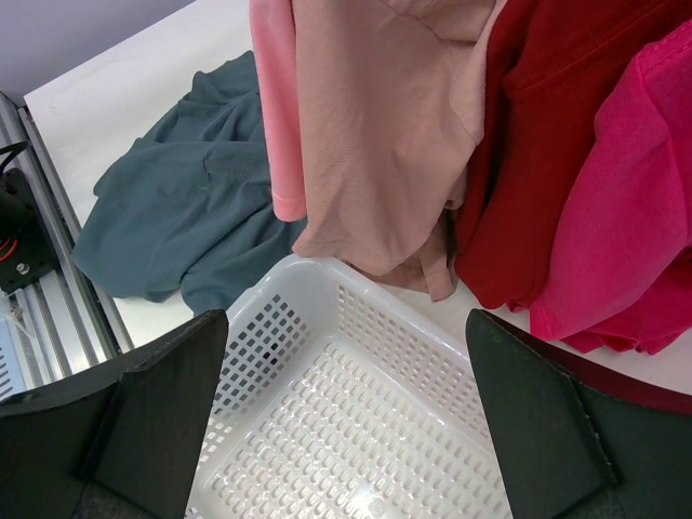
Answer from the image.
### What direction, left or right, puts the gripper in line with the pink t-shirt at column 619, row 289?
Right!

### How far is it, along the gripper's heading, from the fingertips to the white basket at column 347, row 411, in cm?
Looks like 6.9 cm.

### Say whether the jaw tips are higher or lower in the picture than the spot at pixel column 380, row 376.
In the picture, the jaw tips appear higher than the spot at pixel column 380, row 376.

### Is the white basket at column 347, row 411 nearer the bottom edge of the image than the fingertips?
Yes.

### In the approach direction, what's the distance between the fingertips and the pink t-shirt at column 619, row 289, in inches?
Estimated 3.1 in.

